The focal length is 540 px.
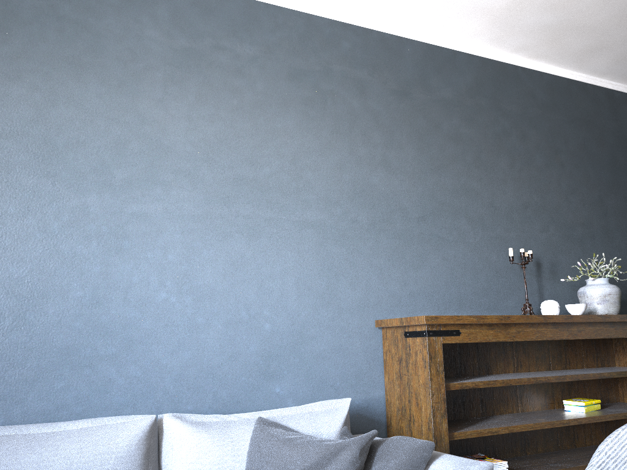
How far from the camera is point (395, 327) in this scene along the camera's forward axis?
2855 millimetres

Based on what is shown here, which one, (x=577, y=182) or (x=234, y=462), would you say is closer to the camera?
(x=234, y=462)

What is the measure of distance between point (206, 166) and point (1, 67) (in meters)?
0.99

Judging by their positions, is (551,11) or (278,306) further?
(551,11)

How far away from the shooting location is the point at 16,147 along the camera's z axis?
7.81ft

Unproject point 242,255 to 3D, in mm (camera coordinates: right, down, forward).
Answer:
(-359, 60, 2730)

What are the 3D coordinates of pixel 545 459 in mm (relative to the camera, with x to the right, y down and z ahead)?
(1316, 1225, 3074)

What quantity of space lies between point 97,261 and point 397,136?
1848 millimetres

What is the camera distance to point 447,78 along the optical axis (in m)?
3.53

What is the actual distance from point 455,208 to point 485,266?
1.33ft

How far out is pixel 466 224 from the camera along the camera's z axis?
3382 mm

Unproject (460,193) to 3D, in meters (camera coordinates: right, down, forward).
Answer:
(0.92, -0.32, 3.41)

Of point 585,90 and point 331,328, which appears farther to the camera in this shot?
point 585,90

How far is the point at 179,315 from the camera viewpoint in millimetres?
2548

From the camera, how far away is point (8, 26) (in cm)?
246

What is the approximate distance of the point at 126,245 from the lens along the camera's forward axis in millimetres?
2504

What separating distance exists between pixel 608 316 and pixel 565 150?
135 centimetres

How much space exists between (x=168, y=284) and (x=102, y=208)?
46cm

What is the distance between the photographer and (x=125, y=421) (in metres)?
2.10

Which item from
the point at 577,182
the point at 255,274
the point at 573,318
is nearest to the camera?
the point at 255,274

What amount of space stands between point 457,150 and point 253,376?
1.91 metres

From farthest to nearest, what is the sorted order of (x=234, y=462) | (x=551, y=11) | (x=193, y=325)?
(x=551, y=11) → (x=193, y=325) → (x=234, y=462)

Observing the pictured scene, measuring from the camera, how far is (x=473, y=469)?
203cm
